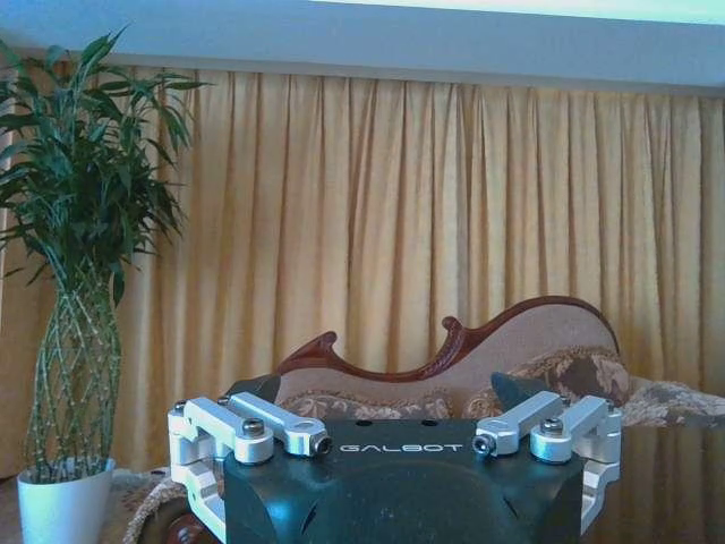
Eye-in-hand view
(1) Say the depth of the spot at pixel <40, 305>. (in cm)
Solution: approx. 248.6cm
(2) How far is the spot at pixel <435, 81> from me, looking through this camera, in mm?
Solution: approx. 2657mm
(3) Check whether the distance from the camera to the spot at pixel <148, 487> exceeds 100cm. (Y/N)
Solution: Y
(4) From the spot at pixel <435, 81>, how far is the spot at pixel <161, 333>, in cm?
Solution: approx. 216.4cm
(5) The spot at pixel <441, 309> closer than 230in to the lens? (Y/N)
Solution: Y
